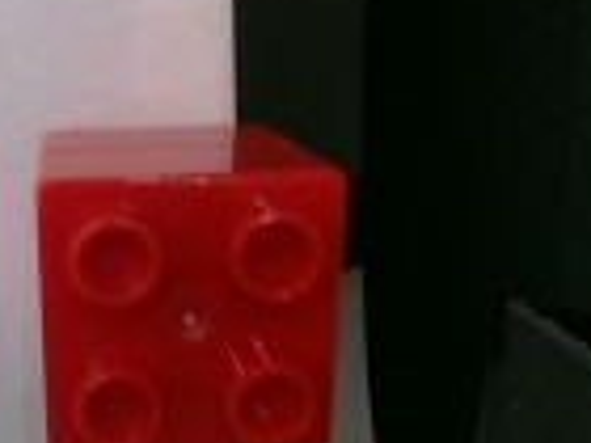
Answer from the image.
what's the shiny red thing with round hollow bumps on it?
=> it's a plastic toy building brick.
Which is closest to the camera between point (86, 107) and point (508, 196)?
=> Point (86, 107)
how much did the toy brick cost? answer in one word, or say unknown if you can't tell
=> unknown
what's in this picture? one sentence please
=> a close-up of a red plastic toy brick with round hollow studs, in front of a pale surface on the left and dark shapes on the right.
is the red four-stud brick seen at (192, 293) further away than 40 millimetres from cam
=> Yes
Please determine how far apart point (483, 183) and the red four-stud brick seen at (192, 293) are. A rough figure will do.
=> 204 millimetres
